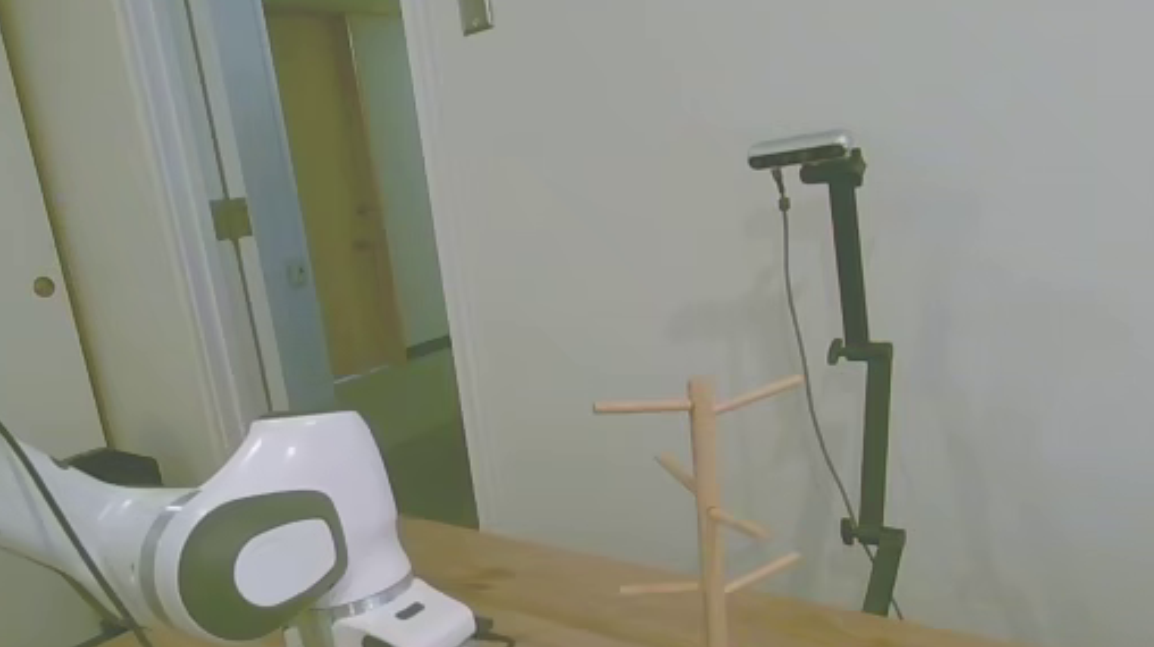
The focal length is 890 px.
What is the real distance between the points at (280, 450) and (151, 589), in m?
0.112
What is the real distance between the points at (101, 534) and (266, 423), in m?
0.128
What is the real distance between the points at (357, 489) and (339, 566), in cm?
5.5
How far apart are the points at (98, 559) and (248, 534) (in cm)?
13.0
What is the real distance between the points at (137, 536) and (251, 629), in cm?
9.8
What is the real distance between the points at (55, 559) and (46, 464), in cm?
6.1
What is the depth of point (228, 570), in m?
0.512
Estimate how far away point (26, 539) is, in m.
0.546
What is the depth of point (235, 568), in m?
0.514
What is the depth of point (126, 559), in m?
0.556
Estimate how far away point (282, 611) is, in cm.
53.2
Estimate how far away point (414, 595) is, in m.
0.619
